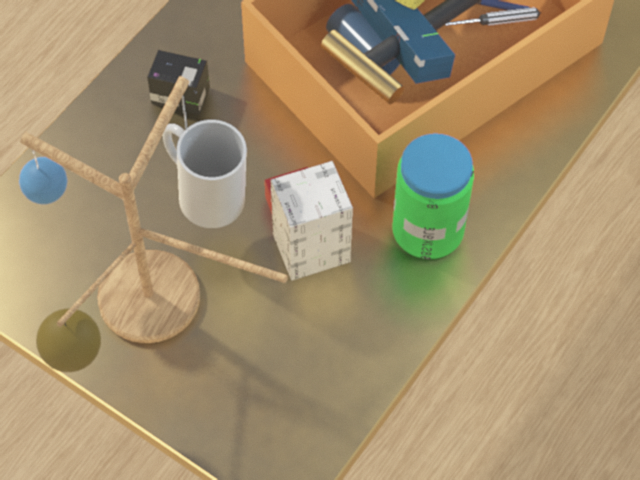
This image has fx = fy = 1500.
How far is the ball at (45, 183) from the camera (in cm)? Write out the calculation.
Actual size: about 5.0 cm
Edges: (26, 164), (59, 197)
Apparent size = sqrt((59 - 26)^2 + (197 - 164)^2) = 47 px
Depth = focal length * actual size / apparent size = 1500 * 5.0 / 47 = 159.6 cm
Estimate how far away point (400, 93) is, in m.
1.753
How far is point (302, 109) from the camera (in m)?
1.848
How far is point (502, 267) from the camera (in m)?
2.688
